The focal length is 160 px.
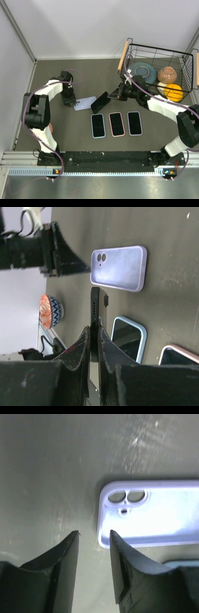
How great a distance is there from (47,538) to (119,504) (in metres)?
0.085

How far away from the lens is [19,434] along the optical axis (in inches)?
4.10

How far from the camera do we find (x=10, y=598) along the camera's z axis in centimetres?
4.1

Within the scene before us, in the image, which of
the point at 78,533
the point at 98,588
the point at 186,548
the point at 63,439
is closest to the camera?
the point at 63,439

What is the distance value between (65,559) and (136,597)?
4.6 centimetres

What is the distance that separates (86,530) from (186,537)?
0.123 metres

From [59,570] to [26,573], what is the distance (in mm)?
39

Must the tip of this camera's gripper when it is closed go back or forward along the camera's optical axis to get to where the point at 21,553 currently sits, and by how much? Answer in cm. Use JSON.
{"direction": "forward", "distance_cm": 3.3}

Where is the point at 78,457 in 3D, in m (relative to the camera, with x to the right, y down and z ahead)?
(-0.016, -0.041, 0.120)

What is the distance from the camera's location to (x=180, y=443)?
123mm

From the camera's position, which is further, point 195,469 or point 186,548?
point 186,548

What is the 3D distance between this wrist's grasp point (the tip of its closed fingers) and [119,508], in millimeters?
34

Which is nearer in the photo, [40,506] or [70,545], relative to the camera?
[70,545]

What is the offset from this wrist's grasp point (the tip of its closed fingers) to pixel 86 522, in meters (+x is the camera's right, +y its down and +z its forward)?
(-0.007, -0.011, 0.014)

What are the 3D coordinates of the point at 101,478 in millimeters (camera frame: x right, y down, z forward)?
(1, -28, 134)

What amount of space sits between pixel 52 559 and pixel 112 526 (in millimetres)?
94

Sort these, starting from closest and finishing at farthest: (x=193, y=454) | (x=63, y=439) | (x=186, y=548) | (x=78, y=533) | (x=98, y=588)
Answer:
(x=63, y=439) → (x=193, y=454) → (x=78, y=533) → (x=186, y=548) → (x=98, y=588)

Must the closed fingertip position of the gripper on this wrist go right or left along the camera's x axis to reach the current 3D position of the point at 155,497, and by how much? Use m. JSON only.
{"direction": "right", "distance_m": 0.057}

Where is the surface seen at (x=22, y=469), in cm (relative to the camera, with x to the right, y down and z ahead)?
(-5.9, -3.3, 12.0)

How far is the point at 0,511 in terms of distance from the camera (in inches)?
5.56

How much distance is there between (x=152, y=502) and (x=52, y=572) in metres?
0.117

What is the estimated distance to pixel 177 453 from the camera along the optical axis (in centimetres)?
12.8

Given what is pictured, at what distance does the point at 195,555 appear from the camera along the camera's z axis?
9.05 inches

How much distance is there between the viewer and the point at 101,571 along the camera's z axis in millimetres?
228

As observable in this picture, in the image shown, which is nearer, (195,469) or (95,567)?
(195,469)

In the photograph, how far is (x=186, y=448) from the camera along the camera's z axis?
12.6 centimetres

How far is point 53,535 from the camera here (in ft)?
0.557
